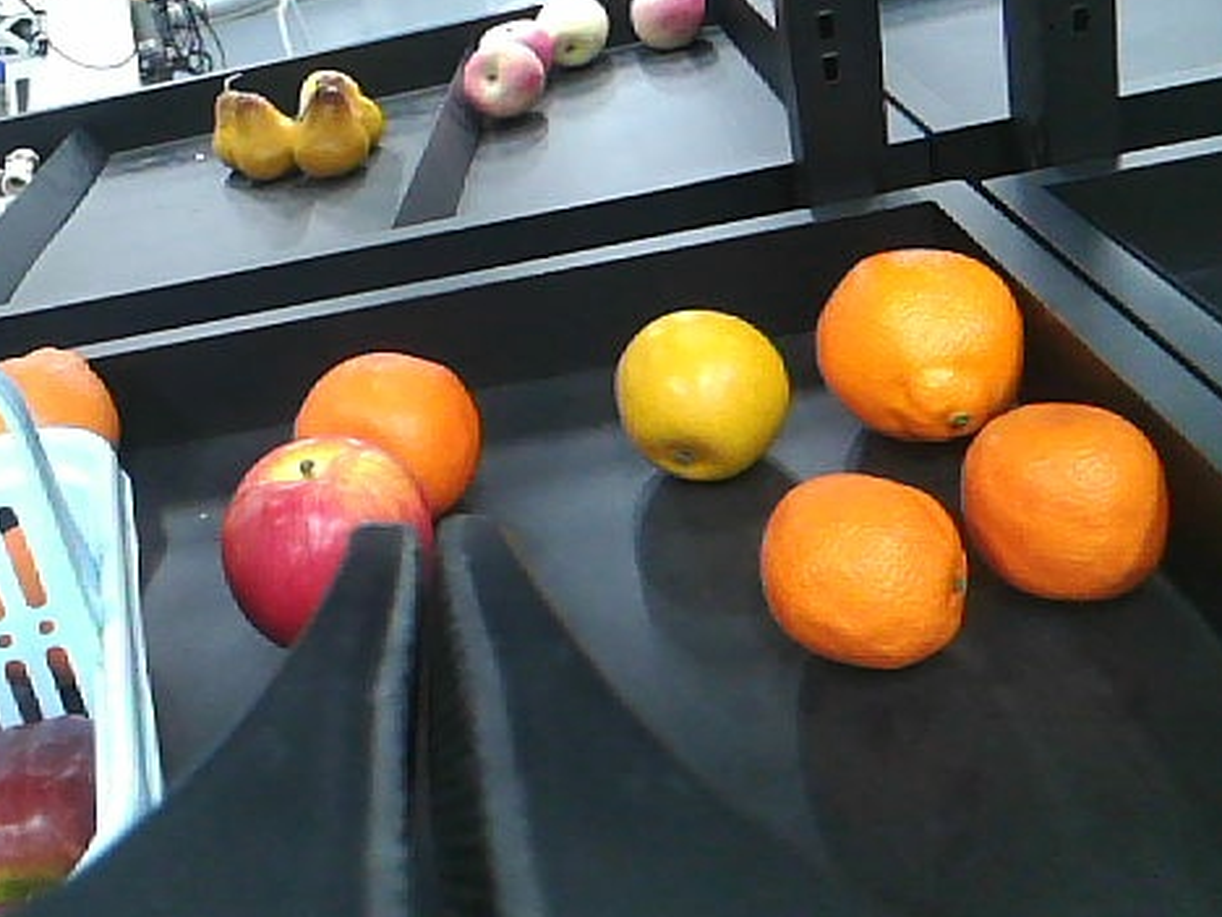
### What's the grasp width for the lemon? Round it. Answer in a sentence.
Side to side, the width of the lemon is about 3 inches.

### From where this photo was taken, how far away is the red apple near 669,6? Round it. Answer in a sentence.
The red apple near 669,6 lies at roughly 57 inches from the camera.

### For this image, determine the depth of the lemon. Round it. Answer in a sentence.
From where the picture was taken, the lemon is about 24 inches away.

